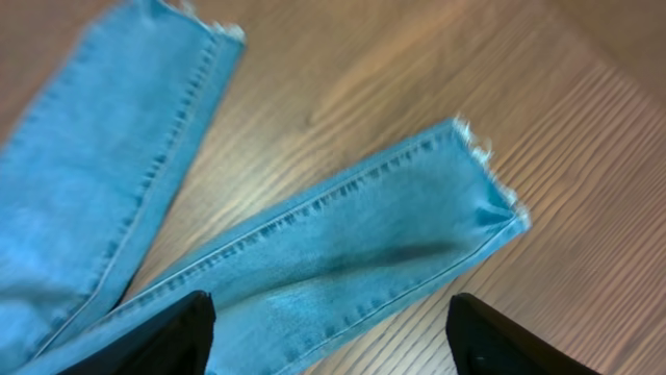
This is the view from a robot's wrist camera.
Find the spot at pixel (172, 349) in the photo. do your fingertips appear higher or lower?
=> Higher
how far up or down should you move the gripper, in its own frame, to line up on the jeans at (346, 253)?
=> 11.9 centimeters down
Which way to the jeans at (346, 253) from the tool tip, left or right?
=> Right
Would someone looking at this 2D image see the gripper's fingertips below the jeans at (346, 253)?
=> Yes
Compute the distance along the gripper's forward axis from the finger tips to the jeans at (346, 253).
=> 19.2 centimeters
